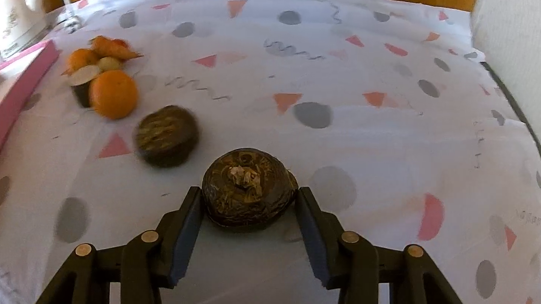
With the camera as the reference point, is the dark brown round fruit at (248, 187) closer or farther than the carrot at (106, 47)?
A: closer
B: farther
A: closer
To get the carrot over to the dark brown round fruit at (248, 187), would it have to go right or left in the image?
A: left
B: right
B: right
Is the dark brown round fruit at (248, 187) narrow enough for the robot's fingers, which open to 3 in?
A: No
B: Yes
B: Yes
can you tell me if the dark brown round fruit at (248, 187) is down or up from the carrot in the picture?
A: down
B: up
A: down
